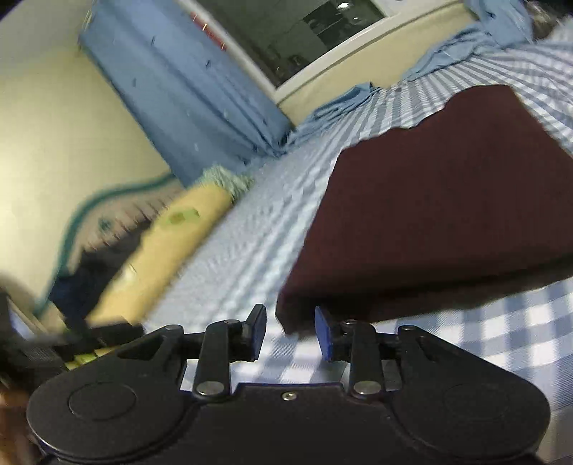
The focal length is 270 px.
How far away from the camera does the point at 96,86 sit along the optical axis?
126.6 cm

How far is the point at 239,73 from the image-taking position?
1124 millimetres

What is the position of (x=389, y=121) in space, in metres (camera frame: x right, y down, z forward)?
(0.245, -0.306, 0.567)

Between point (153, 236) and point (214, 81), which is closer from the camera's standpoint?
point (153, 236)

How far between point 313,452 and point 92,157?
6.076 ft

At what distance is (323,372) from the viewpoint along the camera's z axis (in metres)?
0.184

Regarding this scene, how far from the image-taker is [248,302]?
1.147 ft

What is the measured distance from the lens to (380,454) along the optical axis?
0.036 m

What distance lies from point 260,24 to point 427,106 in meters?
1.201

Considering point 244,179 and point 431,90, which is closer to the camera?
point 431,90

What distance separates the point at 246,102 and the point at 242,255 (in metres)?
0.981

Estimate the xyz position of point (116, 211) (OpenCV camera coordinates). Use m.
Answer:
(-1.041, -0.208, 1.353)

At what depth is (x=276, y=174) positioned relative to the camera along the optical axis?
96.6 centimetres

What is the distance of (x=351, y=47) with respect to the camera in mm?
953

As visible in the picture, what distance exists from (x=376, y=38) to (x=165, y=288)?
4.316ft

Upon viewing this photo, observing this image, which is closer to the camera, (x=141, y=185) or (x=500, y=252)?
(x=500, y=252)

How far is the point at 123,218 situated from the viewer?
1.373m

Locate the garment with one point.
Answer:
(429, 214)
